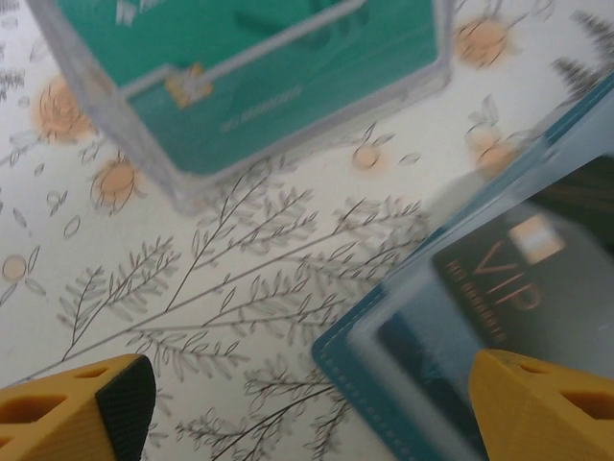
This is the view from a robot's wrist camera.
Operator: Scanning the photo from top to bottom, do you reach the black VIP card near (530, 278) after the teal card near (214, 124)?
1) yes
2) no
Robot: 1
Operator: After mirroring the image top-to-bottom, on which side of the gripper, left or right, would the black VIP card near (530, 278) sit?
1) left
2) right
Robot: 2
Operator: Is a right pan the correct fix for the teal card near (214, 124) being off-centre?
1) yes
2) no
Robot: 2
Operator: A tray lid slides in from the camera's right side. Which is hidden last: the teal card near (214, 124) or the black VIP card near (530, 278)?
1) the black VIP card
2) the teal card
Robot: 2
